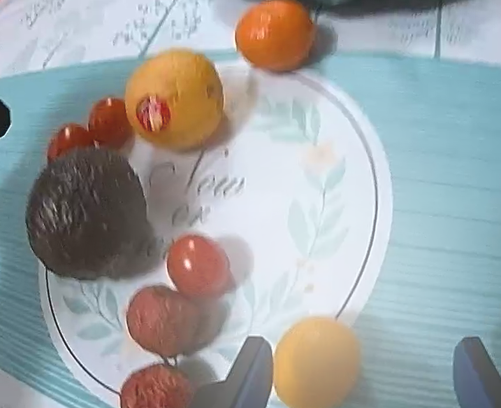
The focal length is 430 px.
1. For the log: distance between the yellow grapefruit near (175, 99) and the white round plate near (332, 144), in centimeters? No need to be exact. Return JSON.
{"answer_cm": 8}
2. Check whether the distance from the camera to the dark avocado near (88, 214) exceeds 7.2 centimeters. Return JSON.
{"answer": true}
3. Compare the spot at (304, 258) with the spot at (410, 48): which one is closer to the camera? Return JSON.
{"answer": "spot at (304, 258)"}
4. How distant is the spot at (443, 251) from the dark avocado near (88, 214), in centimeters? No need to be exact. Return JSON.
{"answer_cm": 15}
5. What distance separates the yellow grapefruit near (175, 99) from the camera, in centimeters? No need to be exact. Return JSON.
{"answer_cm": 20}
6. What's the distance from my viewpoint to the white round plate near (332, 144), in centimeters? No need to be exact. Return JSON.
{"answer_cm": 21}
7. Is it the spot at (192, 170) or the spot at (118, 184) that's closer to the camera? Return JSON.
{"answer": "spot at (118, 184)"}
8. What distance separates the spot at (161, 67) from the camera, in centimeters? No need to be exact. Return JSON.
{"answer_cm": 21}
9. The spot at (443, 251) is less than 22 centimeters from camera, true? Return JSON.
{"answer": true}
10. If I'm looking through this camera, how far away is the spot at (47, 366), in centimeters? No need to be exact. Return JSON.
{"answer_cm": 20}
